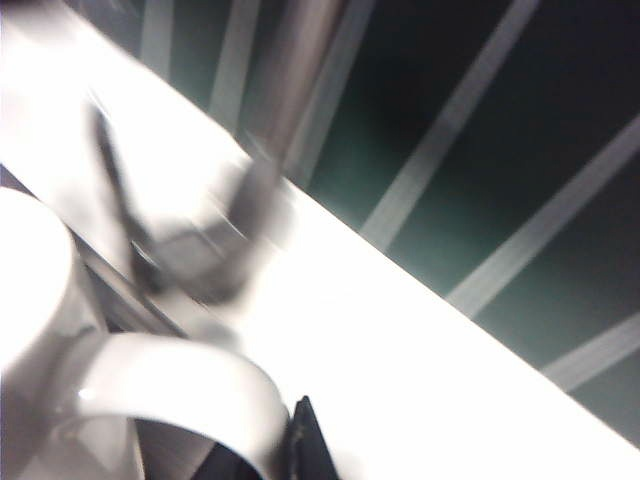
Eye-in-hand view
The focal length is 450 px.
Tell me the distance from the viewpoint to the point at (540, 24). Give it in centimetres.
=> about 21.2 centimetres
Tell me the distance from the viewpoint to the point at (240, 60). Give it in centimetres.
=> about 30.8 centimetres
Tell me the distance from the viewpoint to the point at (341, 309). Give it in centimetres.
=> about 35.9 centimetres
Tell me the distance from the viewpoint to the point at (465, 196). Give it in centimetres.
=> about 27.1 centimetres
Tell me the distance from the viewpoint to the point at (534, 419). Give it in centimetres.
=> about 30.8 centimetres
